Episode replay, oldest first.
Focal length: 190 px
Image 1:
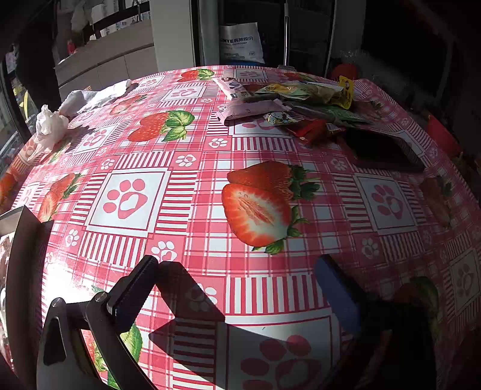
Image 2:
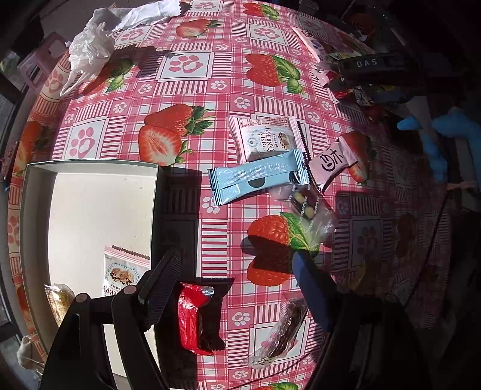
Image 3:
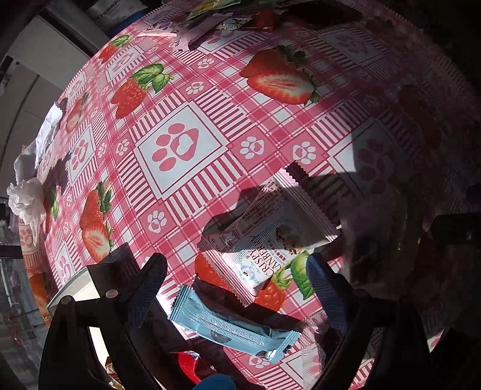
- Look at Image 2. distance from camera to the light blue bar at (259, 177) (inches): 7.2
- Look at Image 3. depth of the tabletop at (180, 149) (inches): 6.5
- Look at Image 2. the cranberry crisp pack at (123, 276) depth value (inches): 5.8
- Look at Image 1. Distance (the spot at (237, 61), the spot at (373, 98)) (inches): 39.3
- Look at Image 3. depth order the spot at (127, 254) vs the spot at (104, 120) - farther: spot at (104, 120)
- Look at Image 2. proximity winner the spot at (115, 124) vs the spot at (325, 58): spot at (115, 124)
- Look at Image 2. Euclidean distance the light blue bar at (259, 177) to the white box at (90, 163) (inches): 7.2
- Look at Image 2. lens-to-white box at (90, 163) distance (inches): 5.9
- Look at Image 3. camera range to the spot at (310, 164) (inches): 5.6
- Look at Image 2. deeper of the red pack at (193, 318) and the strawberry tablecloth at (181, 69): strawberry tablecloth
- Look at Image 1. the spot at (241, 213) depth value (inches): 5.2
